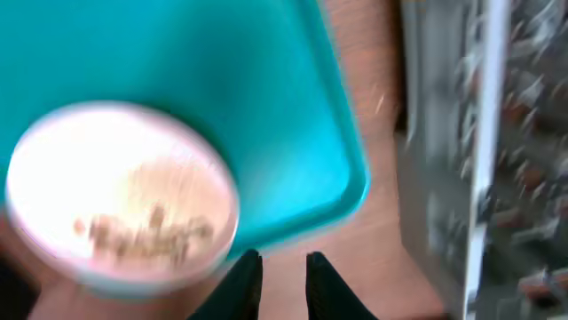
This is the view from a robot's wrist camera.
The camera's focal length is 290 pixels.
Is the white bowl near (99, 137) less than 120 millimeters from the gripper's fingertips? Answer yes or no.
no

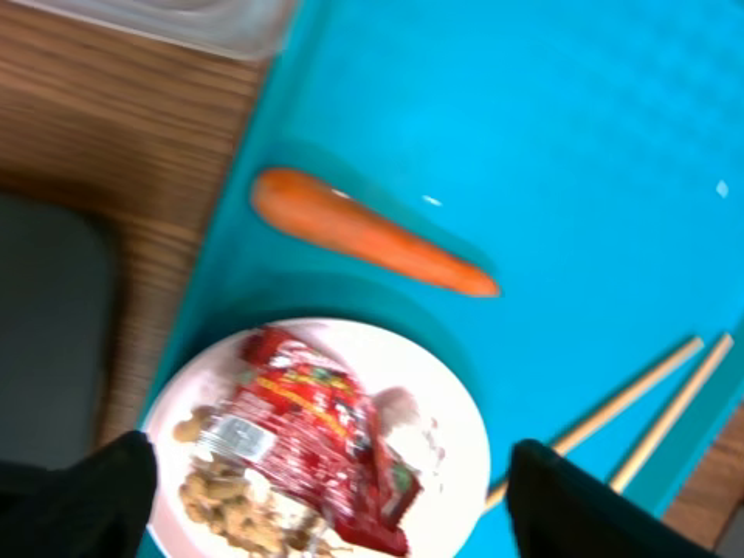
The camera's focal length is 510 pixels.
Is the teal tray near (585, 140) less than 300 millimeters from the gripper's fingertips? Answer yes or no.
yes

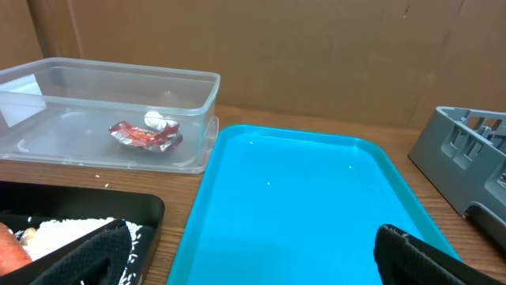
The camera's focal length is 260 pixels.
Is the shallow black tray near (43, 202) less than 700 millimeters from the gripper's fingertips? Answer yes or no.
yes

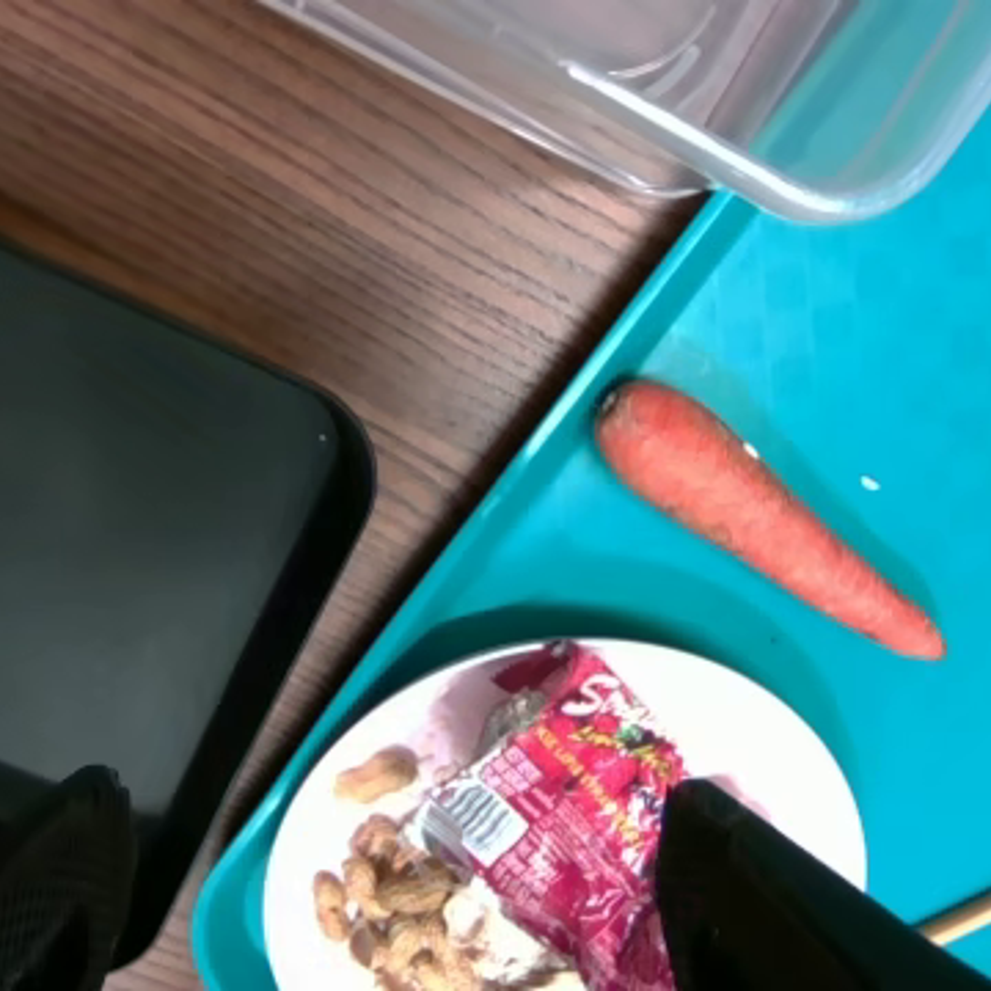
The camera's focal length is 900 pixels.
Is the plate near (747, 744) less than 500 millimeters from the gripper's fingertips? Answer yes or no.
yes

